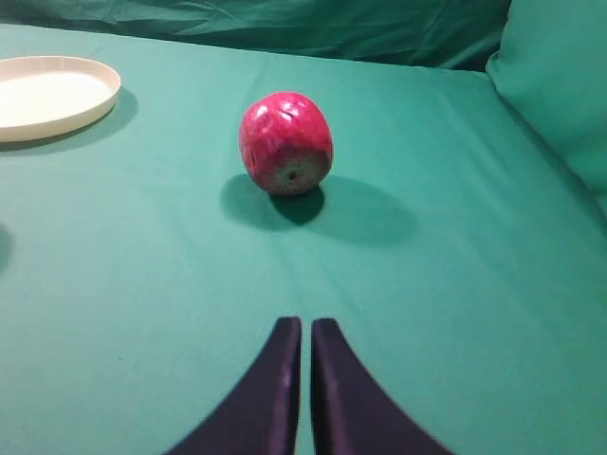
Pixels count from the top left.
Which is nearer in depth, the surface at (406, 86) or the apple located at (285, 142)?
A: the surface at (406, 86)
B: the apple located at (285, 142)
Answer: B
What's the depth of the surface at (306, 400) in this frame?
A: 39.7 centimetres
B: 25.4 centimetres
Answer: B
At what distance from the camera does the surface at (430, 212) appear?
A: 39.1 centimetres
B: 24.3 centimetres
Answer: A
From this vantage point, how far off is the surface at (195, 362)?
A: 26.6 centimetres
B: 16.9 centimetres
Answer: A
Of the two, the surface at (477, 248) and the surface at (553, 383), which is closest to the camera?
A: the surface at (477, 248)
B: the surface at (553, 383)
Answer: B
what depth is the surface at (72, 372) at
A: 66.2 centimetres
B: 25.7 centimetres
C: 41.2 centimetres
D: 106.3 centimetres
Answer: B
